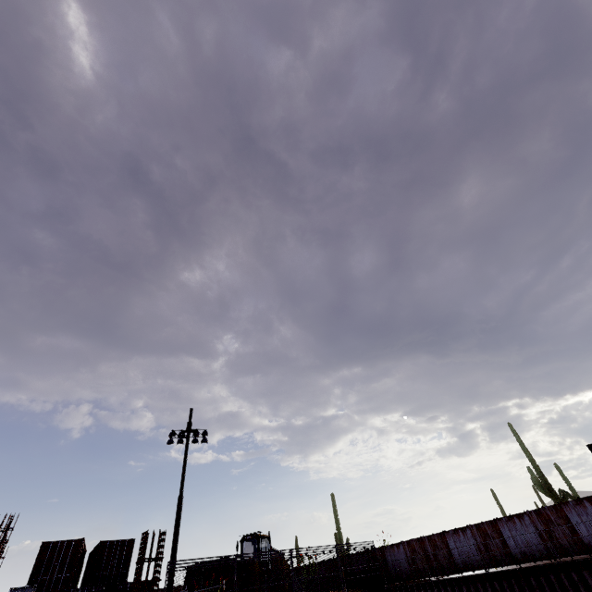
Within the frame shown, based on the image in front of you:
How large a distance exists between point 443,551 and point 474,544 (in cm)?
252

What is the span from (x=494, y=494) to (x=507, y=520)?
98.8 feet

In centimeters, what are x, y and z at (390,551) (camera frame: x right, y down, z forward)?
(765, 2063, 2388)

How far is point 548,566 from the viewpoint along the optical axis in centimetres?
1498

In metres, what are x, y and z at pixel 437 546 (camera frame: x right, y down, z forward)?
(10.23, 18.03, 21.33)

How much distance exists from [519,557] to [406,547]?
8.12 metres

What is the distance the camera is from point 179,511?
58.9 feet

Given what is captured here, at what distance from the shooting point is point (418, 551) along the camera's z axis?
22.2m

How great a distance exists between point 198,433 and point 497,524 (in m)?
21.0

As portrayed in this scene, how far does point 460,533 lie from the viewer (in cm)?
2050

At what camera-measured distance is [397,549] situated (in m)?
23.5

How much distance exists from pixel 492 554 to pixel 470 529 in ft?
5.16

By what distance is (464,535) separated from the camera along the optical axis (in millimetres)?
20250

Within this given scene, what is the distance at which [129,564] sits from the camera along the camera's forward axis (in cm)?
2223

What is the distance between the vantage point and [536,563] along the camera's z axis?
57.5 ft

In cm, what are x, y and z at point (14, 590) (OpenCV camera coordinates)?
(-1580, 1653, 1661)

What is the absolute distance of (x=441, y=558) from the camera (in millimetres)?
20906
